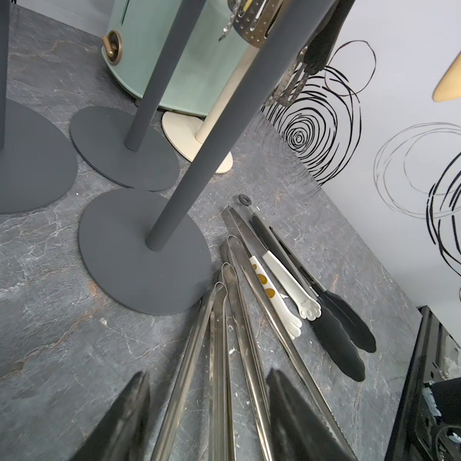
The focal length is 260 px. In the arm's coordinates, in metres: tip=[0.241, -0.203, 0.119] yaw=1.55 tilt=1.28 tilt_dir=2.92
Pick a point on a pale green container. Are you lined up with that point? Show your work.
Pale green container: at (141, 20)
Spot straight below the gripper: (109, 426)
Error right in the image ≈ -0.088 m, ignoring height (the point only appears right of the landing spot because of the viewpoint)
Error up in the image ≈ 0.381 m
Image right, in the arm's axes = (cos(yaw), sin(yaw)) = (cos(1.55), sin(1.55)) = (0.021, 1.000)
Image up, in the arm's axes = (-sin(yaw), cos(yaw)) = (-1.000, 0.021)
Move = error right × image right + error up × image up = -0.088 × (0.021, 1.000) + 0.381 × (-1.000, 0.021) = (-0.383, -0.080) m
Goal = tip + move = (0.241, -0.203) + (-0.383, -0.080) = (-0.142, -0.283) m
Length of the move = √((-0.383)² + (-0.080)²) = 0.391 m
Lined up (within 0.02 m)? 0.391 ≥ 0.02, so no
